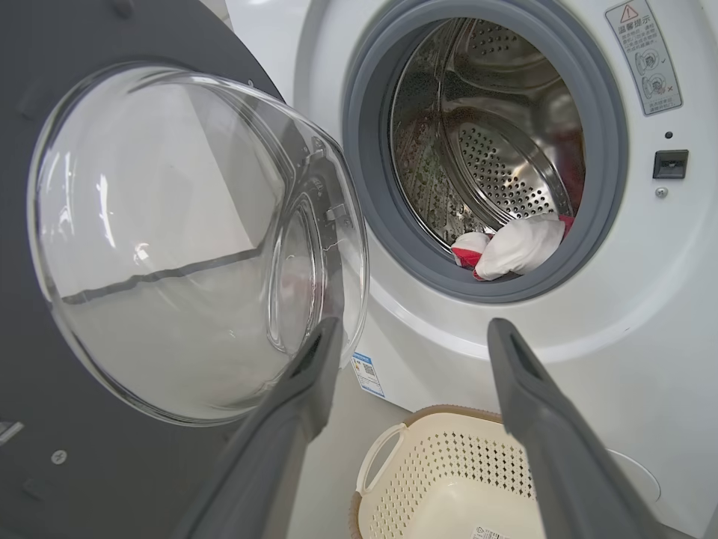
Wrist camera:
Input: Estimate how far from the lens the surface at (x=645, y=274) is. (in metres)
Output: In this image, the depth of the surface at (x=645, y=274) is roughly 0.291 metres.
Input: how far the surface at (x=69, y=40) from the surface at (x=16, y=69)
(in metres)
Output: distance from the surface at (x=69, y=40) to the surface at (x=16, y=69) is roughly 0.040 metres
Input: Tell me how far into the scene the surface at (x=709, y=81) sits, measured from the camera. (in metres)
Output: The estimated depth of the surface at (x=709, y=81) from the camera is 0.205 metres.
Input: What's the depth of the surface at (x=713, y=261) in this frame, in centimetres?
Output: The surface at (x=713, y=261) has a depth from the camera of 23.8 centimetres.
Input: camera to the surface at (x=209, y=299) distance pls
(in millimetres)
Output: From the lens, the surface at (x=209, y=299) is about 259 millimetres away.
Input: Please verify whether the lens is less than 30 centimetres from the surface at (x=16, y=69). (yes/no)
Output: yes
